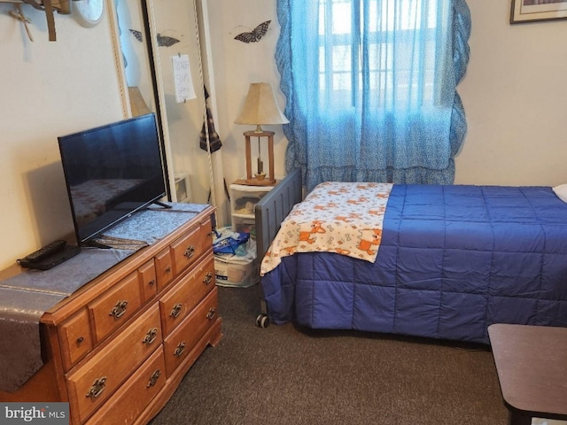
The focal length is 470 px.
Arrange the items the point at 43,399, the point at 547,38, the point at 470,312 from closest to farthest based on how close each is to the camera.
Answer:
1. the point at 43,399
2. the point at 470,312
3. the point at 547,38

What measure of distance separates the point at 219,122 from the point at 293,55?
782mm

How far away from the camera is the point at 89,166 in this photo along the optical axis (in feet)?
5.94

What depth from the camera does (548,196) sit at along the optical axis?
9.07ft

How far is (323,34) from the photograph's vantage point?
3105 millimetres

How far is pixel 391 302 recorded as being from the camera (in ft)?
7.84

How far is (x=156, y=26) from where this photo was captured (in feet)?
8.82

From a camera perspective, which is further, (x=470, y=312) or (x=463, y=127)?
(x=463, y=127)

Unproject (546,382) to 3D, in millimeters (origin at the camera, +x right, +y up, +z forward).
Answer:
(656, -424, 1171)

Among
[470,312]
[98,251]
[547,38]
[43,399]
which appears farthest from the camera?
[547,38]

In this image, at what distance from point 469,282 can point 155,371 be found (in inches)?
59.1

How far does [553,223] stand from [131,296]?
6.48 feet

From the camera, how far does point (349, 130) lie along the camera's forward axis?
127 inches

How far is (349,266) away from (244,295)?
868 mm

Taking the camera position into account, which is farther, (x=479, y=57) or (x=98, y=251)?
(x=479, y=57)

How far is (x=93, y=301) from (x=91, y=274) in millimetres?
107

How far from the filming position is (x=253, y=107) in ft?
9.99

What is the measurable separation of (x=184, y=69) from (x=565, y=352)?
260 cm

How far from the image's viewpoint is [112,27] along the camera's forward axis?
7.55 ft

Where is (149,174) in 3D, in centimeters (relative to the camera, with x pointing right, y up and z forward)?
(-64, 18, 223)

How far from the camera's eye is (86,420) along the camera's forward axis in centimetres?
153

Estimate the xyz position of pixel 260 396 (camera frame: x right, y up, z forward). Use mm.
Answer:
(-101, -818, 2088)
